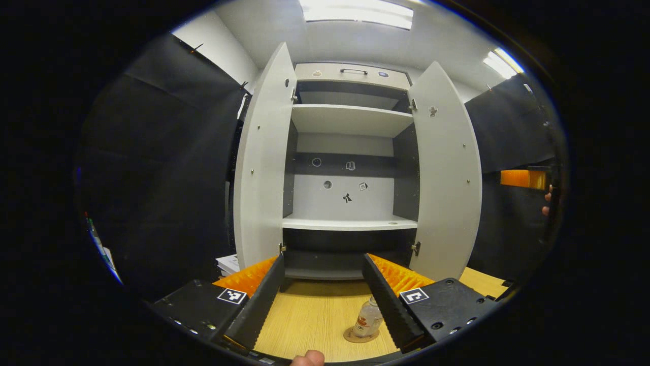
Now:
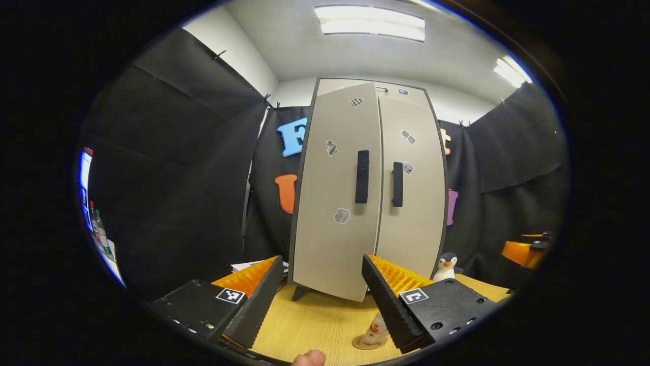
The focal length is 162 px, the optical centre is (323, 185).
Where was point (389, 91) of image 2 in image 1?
[368, 73]
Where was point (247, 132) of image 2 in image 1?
[225, 122]
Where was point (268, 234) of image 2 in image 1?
hidden
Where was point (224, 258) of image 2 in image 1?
[210, 252]
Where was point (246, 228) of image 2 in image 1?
[229, 219]
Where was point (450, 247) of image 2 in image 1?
hidden
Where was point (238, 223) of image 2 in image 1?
[221, 215]
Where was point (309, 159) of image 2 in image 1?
moved
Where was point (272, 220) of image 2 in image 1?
hidden
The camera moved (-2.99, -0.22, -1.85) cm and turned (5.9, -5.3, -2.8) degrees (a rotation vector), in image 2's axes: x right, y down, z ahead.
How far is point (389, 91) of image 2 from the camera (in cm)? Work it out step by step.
Match in image 1: (368, 73)
Lens distortion: too large to triangulate
Depth by eye ≈ 56.5 cm
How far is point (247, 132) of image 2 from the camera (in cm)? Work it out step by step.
Match in image 1: (225, 122)
Lens distortion: too large to triangulate
Depth by eye ≈ 106.9 cm
